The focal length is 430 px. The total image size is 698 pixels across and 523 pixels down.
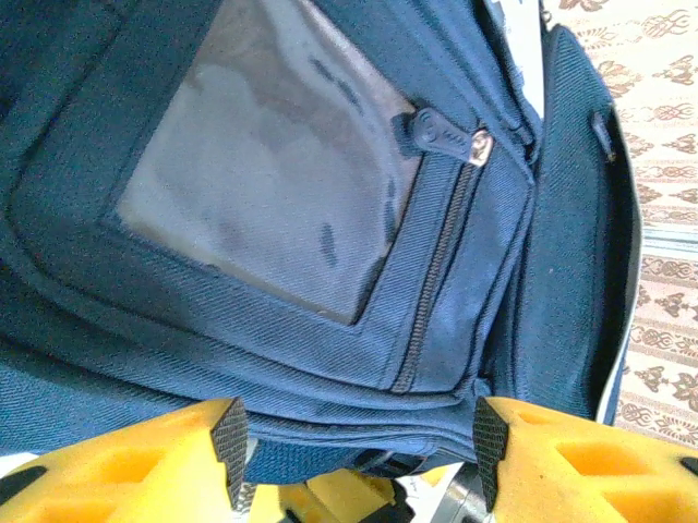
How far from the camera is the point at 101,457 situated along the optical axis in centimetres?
6.7

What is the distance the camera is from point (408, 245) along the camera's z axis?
0.495ft

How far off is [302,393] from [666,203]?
0.82 meters

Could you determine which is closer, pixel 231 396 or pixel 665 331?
pixel 231 396

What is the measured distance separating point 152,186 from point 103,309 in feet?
0.10

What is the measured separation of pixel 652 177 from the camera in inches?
26.41

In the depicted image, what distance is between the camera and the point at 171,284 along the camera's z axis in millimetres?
105

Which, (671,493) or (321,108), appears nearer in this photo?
(671,493)

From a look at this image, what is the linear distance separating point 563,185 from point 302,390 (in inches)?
6.94

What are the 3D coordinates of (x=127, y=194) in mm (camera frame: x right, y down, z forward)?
(-53, -16, 98)

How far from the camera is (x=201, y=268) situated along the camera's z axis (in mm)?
110

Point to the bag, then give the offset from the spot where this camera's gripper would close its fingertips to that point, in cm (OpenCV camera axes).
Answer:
(327,305), offset (-1.0, -2.1, 4.1)

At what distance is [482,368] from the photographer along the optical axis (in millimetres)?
187

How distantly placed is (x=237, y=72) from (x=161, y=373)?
8.0 centimetres

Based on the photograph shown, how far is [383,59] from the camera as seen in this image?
13.7 cm

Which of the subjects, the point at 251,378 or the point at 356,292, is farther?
the point at 356,292

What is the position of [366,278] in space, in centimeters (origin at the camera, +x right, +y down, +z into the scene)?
(0.5, 0.5, 14.4)

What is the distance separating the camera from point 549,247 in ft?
0.69
